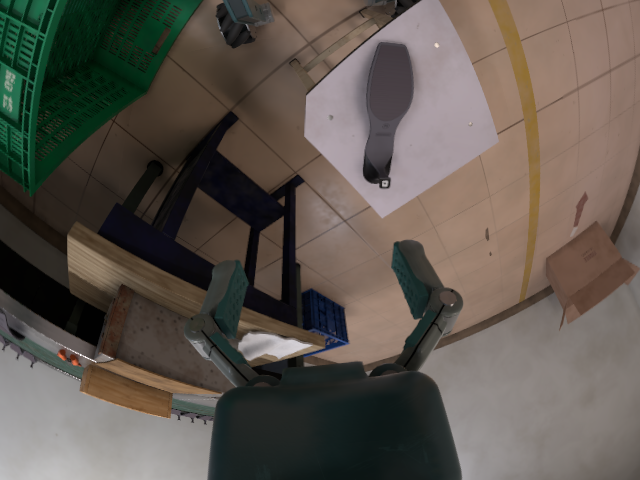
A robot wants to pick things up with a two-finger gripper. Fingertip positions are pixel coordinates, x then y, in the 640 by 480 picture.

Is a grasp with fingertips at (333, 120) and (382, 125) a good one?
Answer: No

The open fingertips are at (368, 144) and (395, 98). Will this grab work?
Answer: No

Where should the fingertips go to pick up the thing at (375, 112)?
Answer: [[357, 118], [404, 121]]

